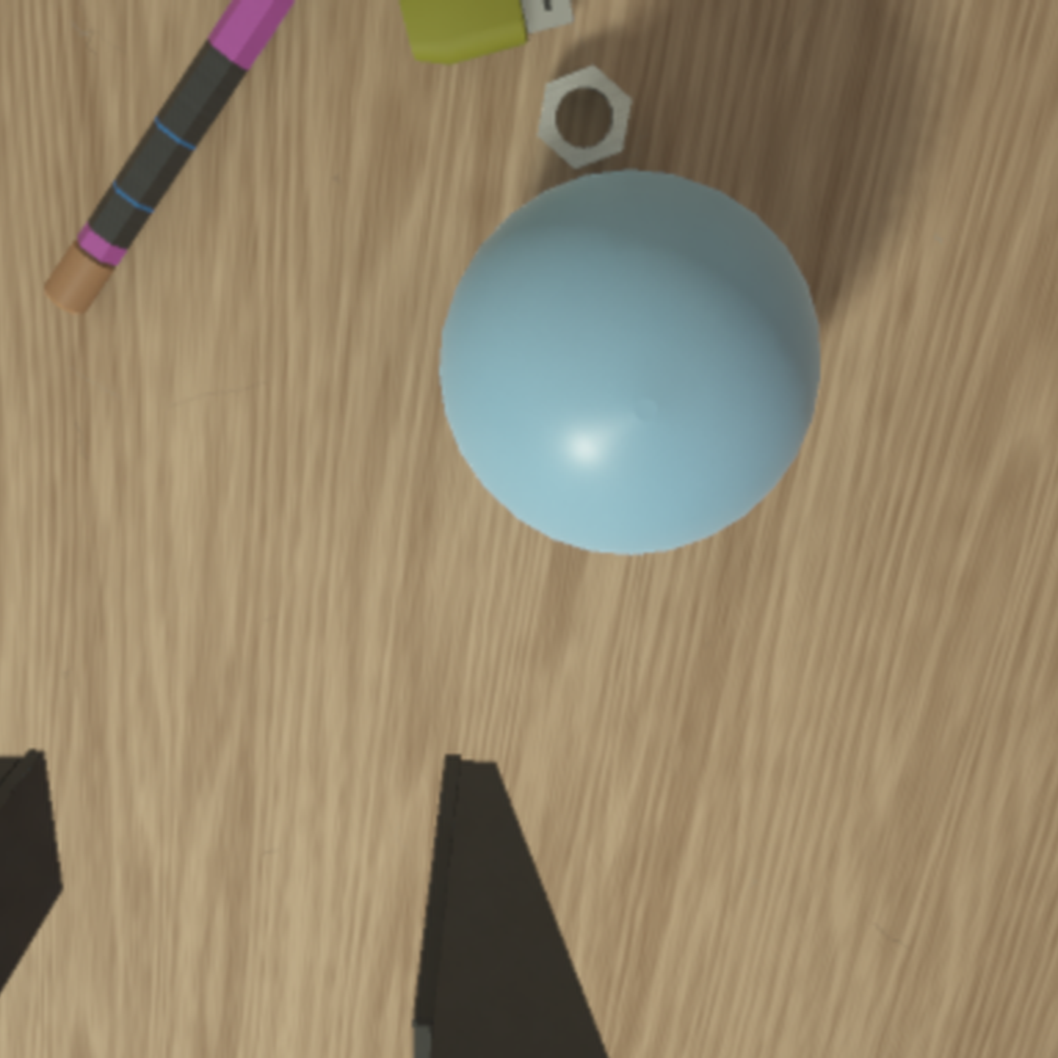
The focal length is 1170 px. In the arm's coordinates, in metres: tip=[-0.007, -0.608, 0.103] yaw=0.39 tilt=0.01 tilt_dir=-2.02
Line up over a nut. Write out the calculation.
Nut: pixel (617, 117)
Going straight down, the gripper lands at: (400, 443)
Gap right in the picture ≈ 0.043 m
Gap up in the picture ≈ 0.066 m
Picture right, in the arm's axes = (cos(yaw), sin(yaw)) = (cos(0.39), sin(0.39)) = (0.925, 0.380)
Picture up, in the arm's axes = (-sin(yaw), cos(yaw)) = (-0.380, 0.925)
Move = gap right × picture right + gap up × picture up = 0.043 × (0.925, 0.380) + 0.066 × (-0.380, 0.925) = (0.015, 0.077) m
Goal = tip + move = (-0.007, -0.608) + (0.015, 0.077) = (0.008, -0.531) m
Length of the move = √(0.015² + 0.077²) = 0.078 m
Lined up before moving (within 0.02 m)? 0.078 ≥ 0.02, so no
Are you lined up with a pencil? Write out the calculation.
Pencil: pixel (164, 150)
Going straight down, the gripper lands at: (400, 443)
Gap right in the picture ≈ -0.042 m
Gap up in the picture ≈ 0.058 m
Picture right, in the arm's axes = (cos(yaw), sin(yaw)) = (cos(0.39), sin(0.39)) = (0.925, 0.380)
Picture up, in the arm's axes = (-sin(yaw), cos(yaw)) = (-0.380, 0.925)
Move = gap right × picture right + gap up × picture up = -0.042 × (0.925, 0.380) + 0.058 × (-0.380, 0.925) = (-0.061, 0.038) m
Goal = tip + move = (-0.007, -0.608) + (-0.061, 0.038) = (-0.068, -0.570) m
Length of the move = √((-0.061)² + 0.038²) = 0.072 m
Lined up (within 0.02 m)? 0.072 ≥ 0.02, so no
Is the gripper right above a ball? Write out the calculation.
Ball: pixel (631, 363)
Going straight down, the gripper lands at: (400, 443)
Gap right in the picture ≈ 0.042 m
Gap up in the picture ≈ 0.030 m
Picture right, in the arm's axes = (cos(yaw), sin(yaw)) = (cos(0.39), sin(0.39)) = (0.925, 0.380)
Picture up, in the arm's axes = (-sin(yaw), cos(yaw)) = (-0.380, 0.925)
Move = gap right × picture right + gap up × picture up = 0.042 × (0.925, 0.380) + 0.030 × (-0.380, 0.925) = (0.027, 0.044) m
Goal = tip + move = (-0.007, -0.608) + (0.027, 0.044) = (0.020, -0.564) m
Length of the move = √(0.027² + 0.044²) = 0.052 m
Lined up (within 0.02 m)? 0.052 ≥ 0.02, so no
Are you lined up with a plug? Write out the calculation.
Plug: pixel (476, 26)
Going straight down, the gripper lands at: (400, 443)
Gap right in the picture ≈ 0.017 m
Gap up in the picture ≈ 0.081 m
Picture right, in the arm's axes = (cos(yaw), sin(yaw)) = (cos(0.39), sin(0.39)) = (0.925, 0.380)
Picture up, in the arm's axes = (-sin(yaw), cos(yaw)) = (-0.380, 0.925)
Move = gap right × picture right + gap up × picture up = 0.017 × (0.925, 0.380) + 0.081 × (-0.380, 0.925) = (-0.015, 0.081) m
Goal = tip + move = (-0.007, -0.608) + (-0.015, 0.081) = (-0.022, -0.527) m
Length of the move = √((-0.015)² + 0.081²) = 0.082 m
Lined up (within 0.02 m)? 0.082 ≥ 0.02, so no
